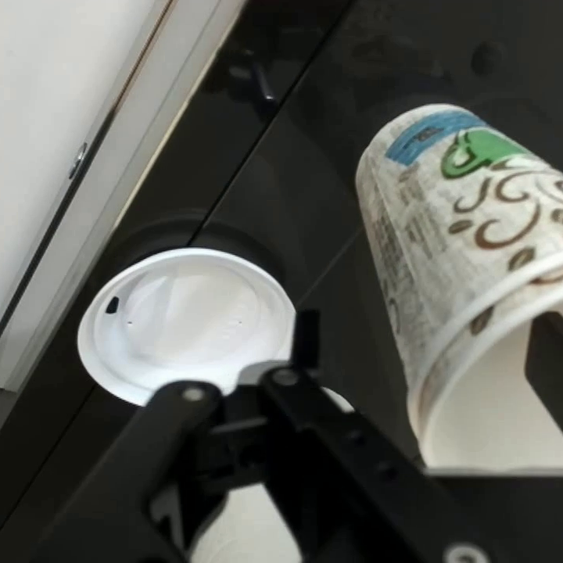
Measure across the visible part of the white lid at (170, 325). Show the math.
Physical size ≈ 9.2 cm
Endpoints: (76, 339), (293, 308)
Size in pixels = √((293 − 76)² + (339 − 308)²) = 219 px
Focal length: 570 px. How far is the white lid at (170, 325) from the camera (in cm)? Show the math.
Distance from the camera = focal length × physical size ÷ size in pixels = 570 × 9.2 ÷ 219 = 23.9 cm
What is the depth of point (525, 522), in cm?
8.5
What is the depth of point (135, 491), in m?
0.088
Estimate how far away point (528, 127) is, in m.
0.238
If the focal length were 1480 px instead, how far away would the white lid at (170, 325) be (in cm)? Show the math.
Distance from the camera = focal length × physical size ÷ size in pixels = 1480 × 9.2 ÷ 219 = 62.2 cm
